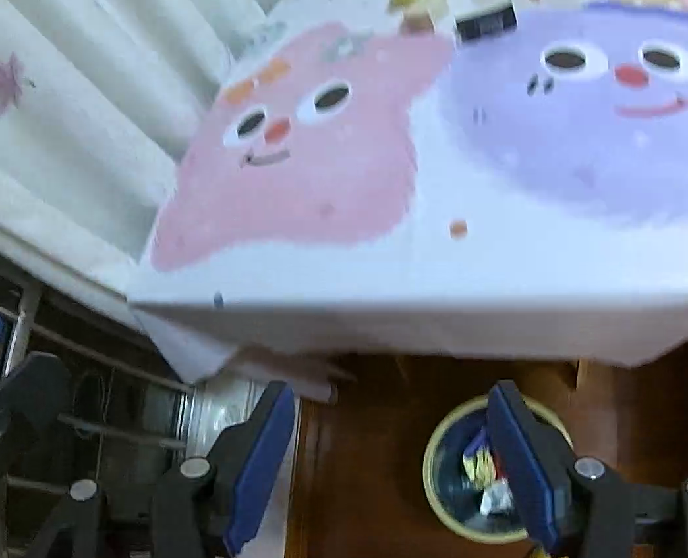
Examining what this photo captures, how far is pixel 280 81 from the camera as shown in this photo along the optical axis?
480 millimetres

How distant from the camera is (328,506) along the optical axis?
0.862 meters

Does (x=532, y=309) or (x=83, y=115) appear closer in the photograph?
(x=532, y=309)

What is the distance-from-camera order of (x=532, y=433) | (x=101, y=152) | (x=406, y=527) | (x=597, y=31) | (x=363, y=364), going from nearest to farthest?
(x=532, y=433)
(x=597, y=31)
(x=101, y=152)
(x=406, y=527)
(x=363, y=364)

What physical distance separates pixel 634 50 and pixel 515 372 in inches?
27.58

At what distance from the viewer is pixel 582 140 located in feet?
0.838

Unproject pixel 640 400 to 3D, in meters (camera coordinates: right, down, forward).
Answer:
(0.617, 0.260, 0.653)

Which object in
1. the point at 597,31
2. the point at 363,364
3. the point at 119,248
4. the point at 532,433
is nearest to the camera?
the point at 532,433

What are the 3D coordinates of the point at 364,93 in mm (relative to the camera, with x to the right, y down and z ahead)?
(18, -193, 387)

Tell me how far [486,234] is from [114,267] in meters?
0.397

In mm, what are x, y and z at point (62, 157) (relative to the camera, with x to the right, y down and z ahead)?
(-324, -136, 362)

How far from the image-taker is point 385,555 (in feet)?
2.483

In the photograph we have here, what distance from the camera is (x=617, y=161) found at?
0.235 metres

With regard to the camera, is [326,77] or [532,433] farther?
[326,77]

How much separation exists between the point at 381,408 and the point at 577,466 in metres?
0.881

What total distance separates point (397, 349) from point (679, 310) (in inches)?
9.73

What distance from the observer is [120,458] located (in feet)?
1.946

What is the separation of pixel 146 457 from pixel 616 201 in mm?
807

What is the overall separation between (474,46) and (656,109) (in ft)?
0.647

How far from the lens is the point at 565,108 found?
273 mm

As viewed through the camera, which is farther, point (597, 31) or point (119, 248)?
point (119, 248)

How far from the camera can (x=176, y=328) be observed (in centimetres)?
45.9

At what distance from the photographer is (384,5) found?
0.473m
